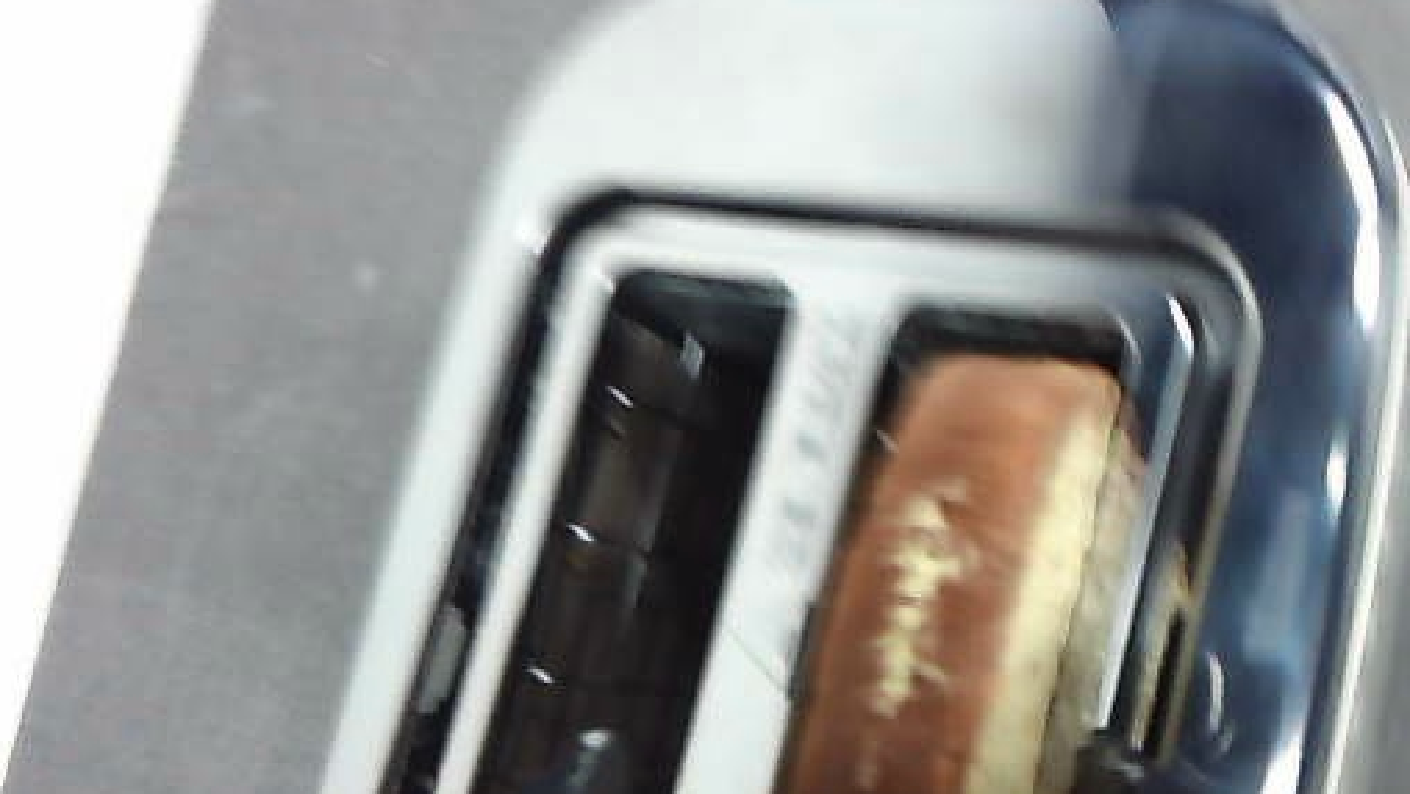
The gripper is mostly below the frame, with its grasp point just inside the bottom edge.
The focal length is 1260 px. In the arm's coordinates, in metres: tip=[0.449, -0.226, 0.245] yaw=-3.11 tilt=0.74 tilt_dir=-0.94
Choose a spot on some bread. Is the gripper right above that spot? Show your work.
Bread: at (925, 770)
Going straight down, the gripper lands at: (852, 775)
Offset right in the picture ≈ 0.010 m
Offset up in the picture ≈ 0.000 m
Picture right, in the arm's axes = (cos(yaw), sin(yaw)) = (cos(-3.11), sin(-3.11)) = (-1.000, -0.032)
Picture up, in the arm's axes = (-sin(yaw), cos(yaw)) = (0.032, -1.000)
Move = offset right × picture right + offset up × picture up = 0.010 × (-1.000, -0.032) + 0.000 × (0.032, -1.000) = (-0.010, 0.000) m
New position = tip + move = (0.449, -0.226) + (-0.010, 0.000) = (0.439, -0.226) m
Length of the move = √((-0.010)² + 0.000²) = 0.010 m
Lined up (within 0.02 m)? 0.010 < 0.02, so yes
